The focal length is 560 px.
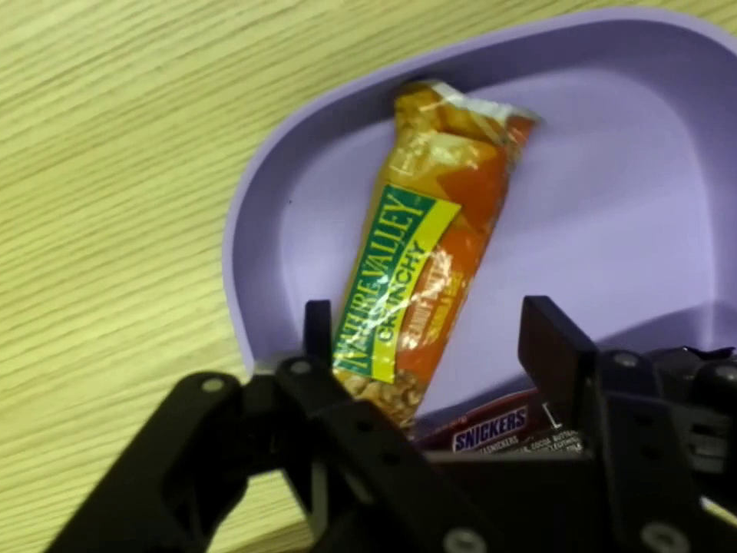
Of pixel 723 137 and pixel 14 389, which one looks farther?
pixel 14 389

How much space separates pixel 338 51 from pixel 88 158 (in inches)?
3.87

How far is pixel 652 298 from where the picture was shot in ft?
0.720

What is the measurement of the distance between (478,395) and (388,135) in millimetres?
110

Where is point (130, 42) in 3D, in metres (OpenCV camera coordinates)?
(-0.082, -0.080, 0.186)

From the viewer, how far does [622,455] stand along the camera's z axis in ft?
0.290

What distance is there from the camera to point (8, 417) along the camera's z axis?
231mm

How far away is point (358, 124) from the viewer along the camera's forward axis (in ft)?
0.631

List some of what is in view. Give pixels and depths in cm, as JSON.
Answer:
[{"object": "purple tray", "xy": [642, 193], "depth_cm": 20.7}]

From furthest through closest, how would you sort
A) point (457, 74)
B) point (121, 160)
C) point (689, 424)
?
point (121, 160)
point (457, 74)
point (689, 424)

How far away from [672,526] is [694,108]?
6.33 inches

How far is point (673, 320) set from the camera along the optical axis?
0.222m

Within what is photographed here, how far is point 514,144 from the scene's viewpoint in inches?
7.17

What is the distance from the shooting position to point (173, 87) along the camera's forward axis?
0.627 ft

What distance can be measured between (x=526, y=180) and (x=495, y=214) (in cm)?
2.8

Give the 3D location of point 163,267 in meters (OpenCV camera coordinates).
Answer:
(-0.079, -0.003, 0.212)

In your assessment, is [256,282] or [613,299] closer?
[256,282]

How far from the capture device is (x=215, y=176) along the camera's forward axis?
0.660ft
